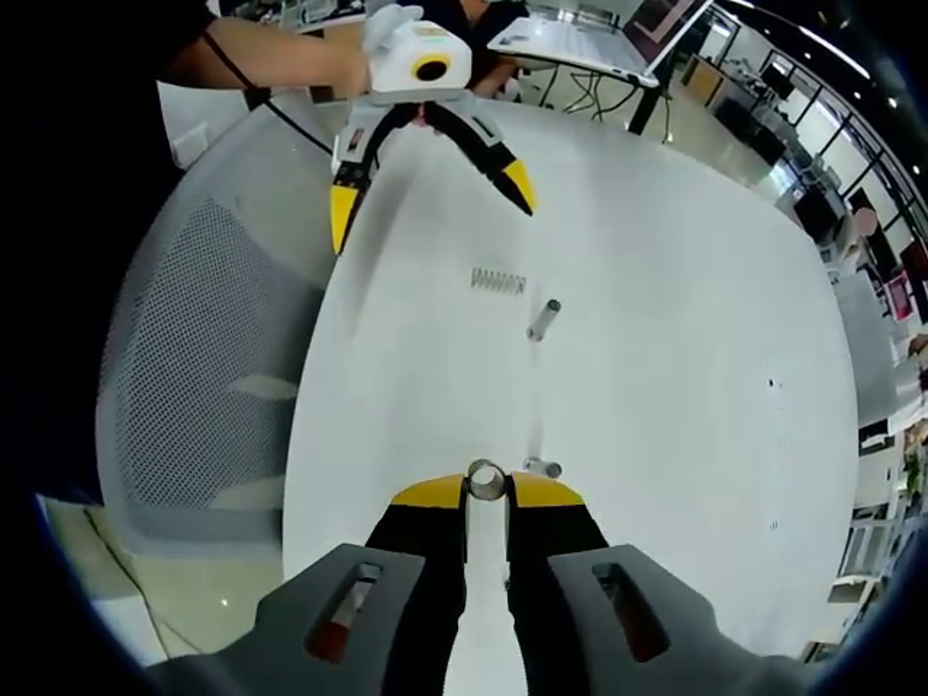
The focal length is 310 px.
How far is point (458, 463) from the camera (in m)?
0.237
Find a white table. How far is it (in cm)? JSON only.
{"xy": [682, 319], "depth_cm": 30.4}
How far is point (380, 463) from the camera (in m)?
0.232
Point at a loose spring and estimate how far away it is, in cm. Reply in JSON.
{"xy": [499, 282], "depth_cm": 29.8}
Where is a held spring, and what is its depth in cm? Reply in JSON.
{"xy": [487, 479], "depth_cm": 12.7}
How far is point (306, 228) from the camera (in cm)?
27.7
